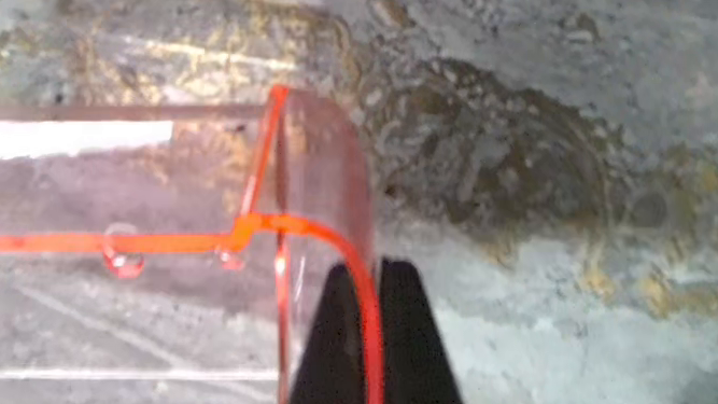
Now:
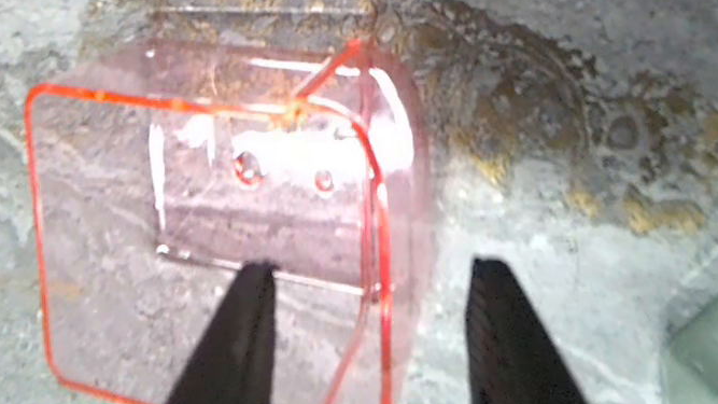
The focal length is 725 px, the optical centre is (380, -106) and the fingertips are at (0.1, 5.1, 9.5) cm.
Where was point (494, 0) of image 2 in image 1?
[505, 61]
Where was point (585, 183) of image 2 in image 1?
[600, 264]
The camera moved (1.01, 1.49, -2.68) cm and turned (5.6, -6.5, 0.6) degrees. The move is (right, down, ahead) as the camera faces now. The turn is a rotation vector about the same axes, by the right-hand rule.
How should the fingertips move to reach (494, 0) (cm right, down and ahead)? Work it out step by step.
Same point in image 1: (505, 61)
Lens distortion: small
Corrected for the turn = (505, 61) rotated by (-5.6, 6.5, -0.6) degrees = (599, 142)
Parallax in y = 142 − 0 = 142 px
Pixels from centre = 142 − (-106) = 248 px
Depth = (focal length × move down − pixels from centre × move ahead) / parallax = (725 × 1.49 − 248 × (-2.68)) / 142 = (1080.25 − (-664.64)) / 142 = 1744.89 / 142 = 12.3 cm
Right of the camera = (x − centre x) × depth / focal length = (494 − 380) × 12.3 / 725 = 1.9 cm
Down from the camera = (y − centre y) × depth / focal length = (0 − (-106)) × 12.3 / 725 = 1.8 cm
Offset = (right, down, depth) − fingertips = (1.9, 1.8, 12.3) − (0.1, 5.1, 9.5) = (1.8, -3.3, 2.8) cm
Is that point where the fingertips would close? no
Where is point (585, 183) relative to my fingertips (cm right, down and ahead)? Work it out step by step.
Same point in image 1: (600, 264)
Lens distortion: small
Corrected for the turn = (600, 264) rotated by (-5.6, 6.5, -0.6) degrees = (715, 375)
Parallax in y = 375 − 183 = 192 px
Pixels from centre = 375 − (-106) = 481 px
Depth = (focal length × move down − pixels from centre × move ahead) / parallax = (725 × 1.49 − 481 × (-2.68)) / 192 = (1080.25 − (-1289.08)) / 192 = 2369.33 / 192 = 12.3 cm
Right of the camera ≈ 3.5 cm
Down from the camera ≈ 4.6 cm
Offset = (right, down, depth) − fingertips = (3.5, 4.6, 12.3) − (0.1, 5.1, 9.5) = (3.4, -0.5, 2.8) cm
Is that point where the fingertips would close? no
